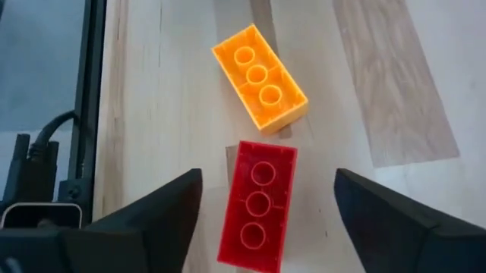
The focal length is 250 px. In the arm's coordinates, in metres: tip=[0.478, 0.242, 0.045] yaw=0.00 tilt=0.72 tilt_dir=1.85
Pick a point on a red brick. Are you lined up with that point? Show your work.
Red brick: at (258, 205)
Where the gripper would land if it went straight down: (274, 184)
Offset right in the picture ~ -0.009 m
Offset up in the picture ~ -0.010 m
Picture right, in the arm's axes = (cos(yaw), sin(yaw)) = (cos(0.00), sin(0.00)) = (1.000, 0.000)
Picture up, in the arm's axes = (-sin(yaw), cos(yaw)) = (0.000, 1.000)
Move = offset right * picture right + offset up * picture up = -0.009 * (1.000, 0.000) + (-0.010) * (0.000, 1.000) = (-0.009, -0.010) m
Goal = tip + move = (0.478, 0.242) + (-0.009, -0.010) = (0.469, 0.232) m
Distance to move = sqrt((-0.009)**2 + (-0.010)**2) = 0.013 m
Lined up (within 0.02 m)? 0.013 < 0.02, so yes
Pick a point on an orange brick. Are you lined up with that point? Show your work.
Orange brick: at (259, 83)
Where the gripper would land if it went straight down: (274, 184)
Offset right in the picture ~ -0.005 m
Offset up in the picture ~ 0.053 m
Picture right, in the arm's axes = (cos(yaw), sin(yaw)) = (cos(0.00), sin(0.00)) = (1.000, 0.000)
Picture up, in the arm's axes = (-sin(yaw), cos(yaw)) = (0.000, 1.000)
Move = offset right * picture right + offset up * picture up = -0.005 * (1.000, 0.000) + 0.053 * (0.000, 1.000) = (-0.005, 0.053) m
Goal = tip + move = (0.478, 0.242) + (-0.005, 0.053) = (0.473, 0.295) m
Distance to move = sqrt((-0.005)**2 + 0.053**2) = 0.053 m
Lined up (within 0.02 m)? 0.053 >= 0.02, so no
